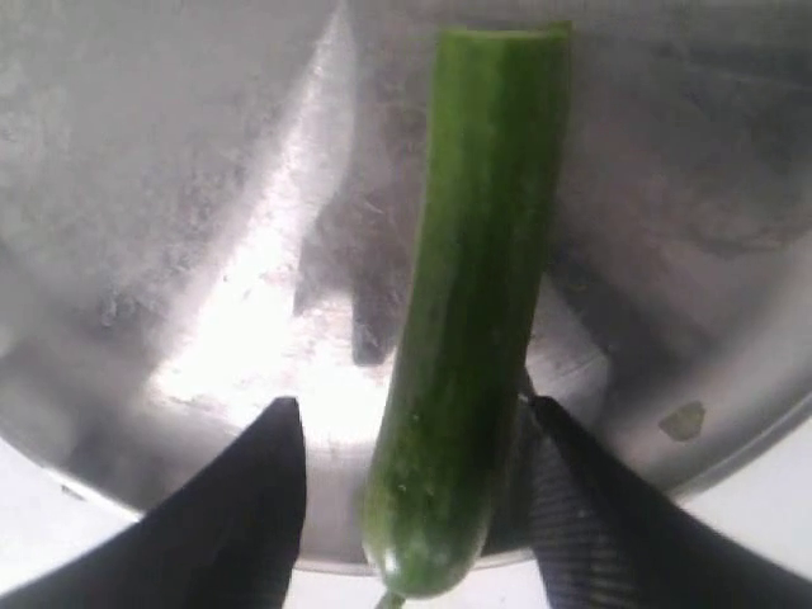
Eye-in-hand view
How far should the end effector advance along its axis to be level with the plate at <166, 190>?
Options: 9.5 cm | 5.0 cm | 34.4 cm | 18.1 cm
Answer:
5.0 cm
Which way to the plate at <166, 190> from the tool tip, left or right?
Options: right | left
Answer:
left
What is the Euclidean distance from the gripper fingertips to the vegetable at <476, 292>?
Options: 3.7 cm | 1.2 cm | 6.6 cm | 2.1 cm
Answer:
3.7 cm
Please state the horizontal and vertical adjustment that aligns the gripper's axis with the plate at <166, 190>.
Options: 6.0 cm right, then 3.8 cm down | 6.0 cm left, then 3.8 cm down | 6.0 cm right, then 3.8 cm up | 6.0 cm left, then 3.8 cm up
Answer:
6.0 cm left, then 3.8 cm up
